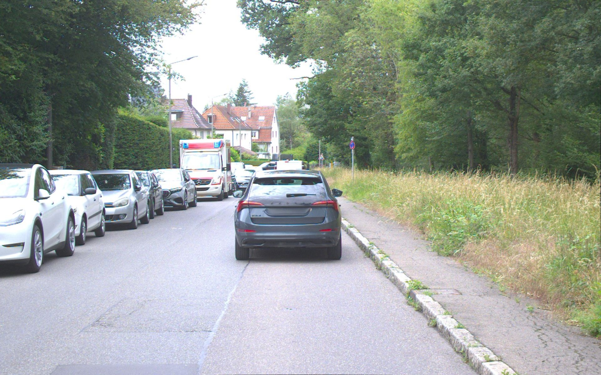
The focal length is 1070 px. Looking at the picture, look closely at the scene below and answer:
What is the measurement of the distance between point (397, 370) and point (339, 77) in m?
59.5

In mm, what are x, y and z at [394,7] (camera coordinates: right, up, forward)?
(4515, 8226, 50376)

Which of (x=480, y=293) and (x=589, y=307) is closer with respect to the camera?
(x=589, y=307)

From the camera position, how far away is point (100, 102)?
35.9 m

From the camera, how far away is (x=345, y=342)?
933cm

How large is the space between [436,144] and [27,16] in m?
27.2

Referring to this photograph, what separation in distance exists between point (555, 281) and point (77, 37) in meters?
22.1

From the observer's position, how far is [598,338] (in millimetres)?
8939

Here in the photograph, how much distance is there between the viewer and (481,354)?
7971 millimetres

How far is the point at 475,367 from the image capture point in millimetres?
8122

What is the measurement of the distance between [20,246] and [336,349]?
7.44 metres

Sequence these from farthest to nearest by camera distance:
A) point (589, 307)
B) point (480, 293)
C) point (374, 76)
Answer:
1. point (374, 76)
2. point (480, 293)
3. point (589, 307)

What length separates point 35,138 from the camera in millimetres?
29122

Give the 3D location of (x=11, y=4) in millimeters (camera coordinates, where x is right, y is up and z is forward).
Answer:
(-6858, 4251, 25635)

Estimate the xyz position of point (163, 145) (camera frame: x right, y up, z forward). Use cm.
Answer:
(-796, 227, 6328)

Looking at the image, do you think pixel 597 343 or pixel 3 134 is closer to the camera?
pixel 597 343

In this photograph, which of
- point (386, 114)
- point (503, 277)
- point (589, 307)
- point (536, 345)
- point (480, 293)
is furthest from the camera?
point (386, 114)

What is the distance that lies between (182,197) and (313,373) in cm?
3023

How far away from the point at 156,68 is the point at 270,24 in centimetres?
4044

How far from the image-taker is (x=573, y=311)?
996cm

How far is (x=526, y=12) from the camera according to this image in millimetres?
22646

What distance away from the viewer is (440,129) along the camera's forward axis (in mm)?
44941

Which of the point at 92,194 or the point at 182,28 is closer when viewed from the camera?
the point at 92,194
